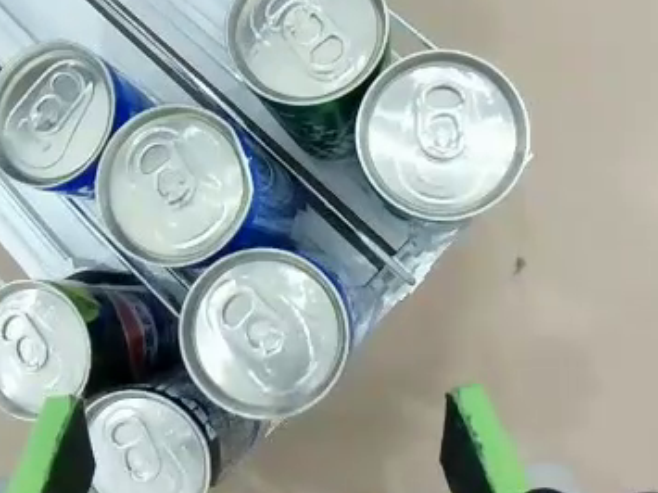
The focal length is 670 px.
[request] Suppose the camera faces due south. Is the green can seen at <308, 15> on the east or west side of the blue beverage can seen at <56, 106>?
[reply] west
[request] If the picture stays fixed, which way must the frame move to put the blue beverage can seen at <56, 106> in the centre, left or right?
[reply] left
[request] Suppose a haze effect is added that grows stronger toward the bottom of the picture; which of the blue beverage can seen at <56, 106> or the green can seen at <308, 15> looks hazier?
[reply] the blue beverage can
